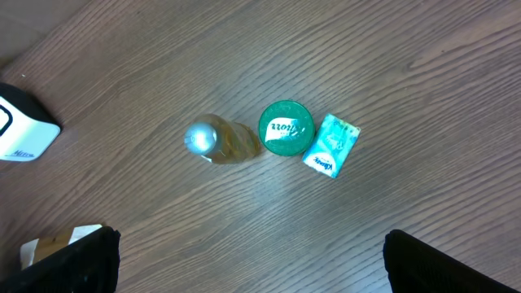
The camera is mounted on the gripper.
Am I right that the green-lidded jar is wider than 15 cm? Reply YES or NO.
Answer:
NO
Depth of the yellow bottle from the viewer? No need to be exact.
Answer:
24 cm
how far is the small teal sachet seen at (331, 146) from the yellow bottle seen at (216, 142) in real life
No need to be exact.
Answer:
17 cm
Estimate depth: the green-lidded jar. No need to be exact.
Answer:
30 cm
